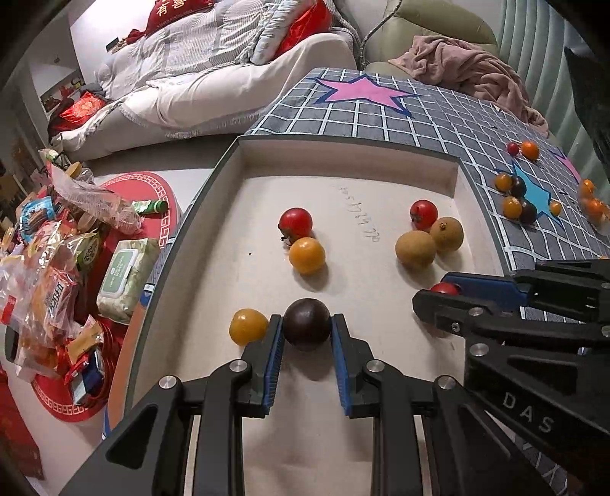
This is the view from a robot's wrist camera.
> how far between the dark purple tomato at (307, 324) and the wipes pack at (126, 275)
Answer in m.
0.362 m.
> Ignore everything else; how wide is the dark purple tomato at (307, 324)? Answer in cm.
2.3 cm.
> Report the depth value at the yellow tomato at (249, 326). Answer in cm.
11.2 cm.
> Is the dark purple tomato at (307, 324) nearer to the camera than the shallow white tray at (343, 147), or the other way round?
The dark purple tomato.
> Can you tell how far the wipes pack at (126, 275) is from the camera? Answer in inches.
12.0 in.
